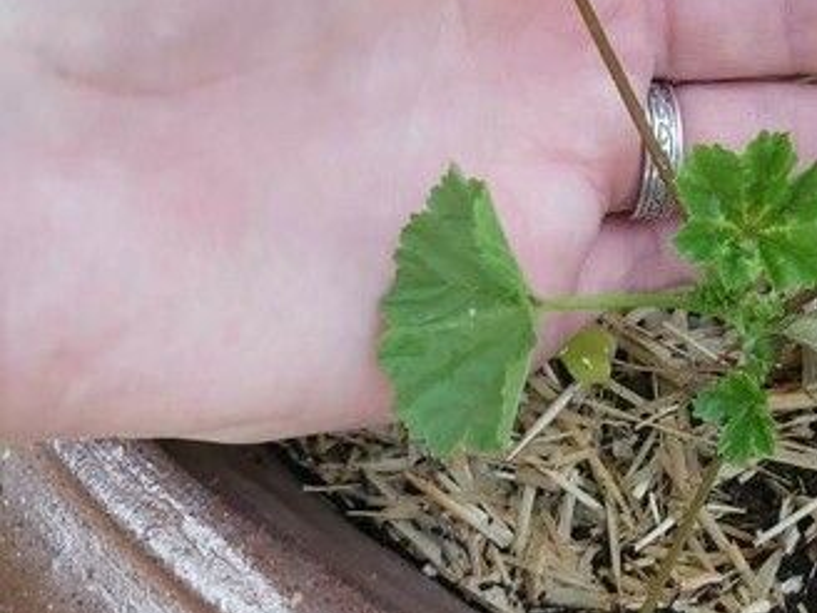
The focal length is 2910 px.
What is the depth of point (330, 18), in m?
0.454
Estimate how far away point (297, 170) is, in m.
0.453
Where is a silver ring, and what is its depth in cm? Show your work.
Location: (668, 143)
Edge pixels: (651, 218), (668, 85)
Size in pixels = √((668 − 651)² + (218 − 85)²) = 134 px
Actual size ≈ 2.3 cm
Distance = focal length × actual size ÷ size in pixels = 2910 × 2.3 ÷ 134 = 49.9 cm
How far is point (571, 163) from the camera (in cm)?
48.2
